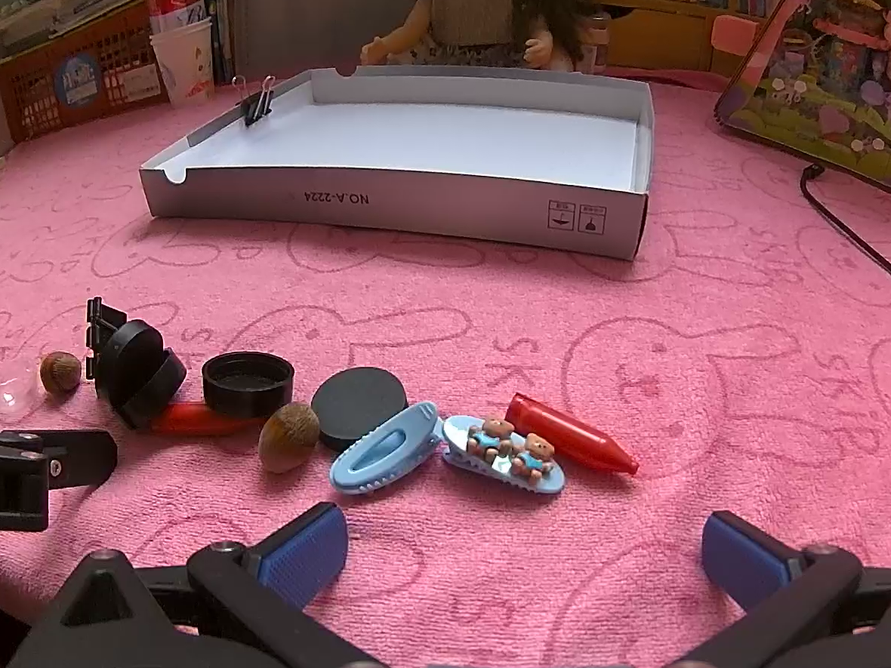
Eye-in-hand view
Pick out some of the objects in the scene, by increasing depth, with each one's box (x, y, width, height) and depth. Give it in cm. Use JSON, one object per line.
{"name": "black plastic clip", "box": [85, 297, 101, 132], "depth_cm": 15.9}
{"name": "brown nut", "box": [258, 403, 61, 70], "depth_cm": 16.1}
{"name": "blue hair clip", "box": [330, 402, 112, 92], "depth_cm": 16.6}
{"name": "blue hair clip", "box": [442, 415, 123, 79], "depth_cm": 16.8}
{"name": "red crayon", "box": [506, 393, 133, 81], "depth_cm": 17.0}
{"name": "black round cap", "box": [202, 352, 92, 66], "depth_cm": 17.6}
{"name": "brown nut", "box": [39, 351, 43, 46], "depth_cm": 17.8}
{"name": "black round cap", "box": [311, 367, 97, 84], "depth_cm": 18.2}
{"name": "black binder clip", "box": [232, 75, 44, 52], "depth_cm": 36.8}
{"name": "white cardboard box lid", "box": [142, 66, 511, 128], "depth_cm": 39.0}
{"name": "paper cup", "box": [150, 18, 65, 88], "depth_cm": 45.9}

